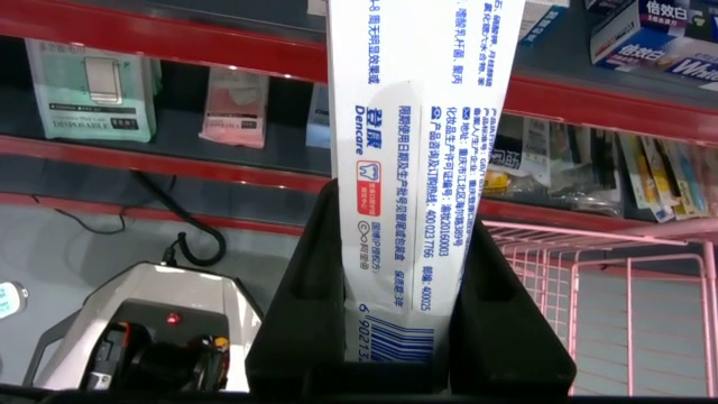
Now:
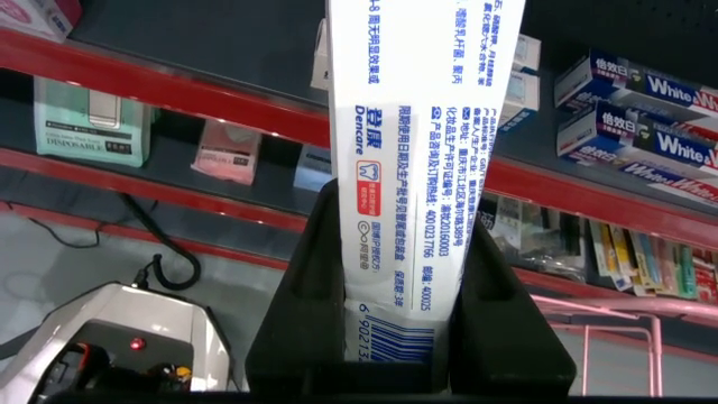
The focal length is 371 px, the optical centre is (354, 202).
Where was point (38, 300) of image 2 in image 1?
[77, 285]
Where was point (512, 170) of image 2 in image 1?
[540, 84]
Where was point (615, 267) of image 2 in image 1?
[654, 198]
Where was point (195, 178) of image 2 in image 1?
[206, 148]
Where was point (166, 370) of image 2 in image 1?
[205, 342]
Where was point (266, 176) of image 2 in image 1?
[276, 138]
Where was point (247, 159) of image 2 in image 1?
[255, 122]
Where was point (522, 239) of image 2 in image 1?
[551, 176]
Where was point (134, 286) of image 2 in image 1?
[163, 264]
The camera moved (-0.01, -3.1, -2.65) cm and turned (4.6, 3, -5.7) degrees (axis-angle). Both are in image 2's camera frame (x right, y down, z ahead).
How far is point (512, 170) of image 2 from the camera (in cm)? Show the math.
Match in image 1: (540, 84)
Lens distortion: small
Without the rotation = (540, 84) rotated by (-4.6, -3, 5.7) degrees = (522, 136)
Disparity in y = 136 − 170 = -34 px
Pixels from centre = 136 − 202 = -66 px
Depth = (focal length × move down − pixels from centre × move ahead) / disparity = (371 × (-3.1) − (-66) × (-2.65)) / (-34) = (-1150.1 − 174.9) / (-34) = -1325 / (-34) = 39.0 cm
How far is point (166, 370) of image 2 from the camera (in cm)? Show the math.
Match in image 1: (205, 342)
Lens distortion: small
Without the rotation = (205, 342) rotated by (-4.6, -3, 5.7) degrees = (161, 363)
Disparity in y = 363 − 370 = -7 px, too small to triangulate
Depth by eye ≈ 95.3 cm
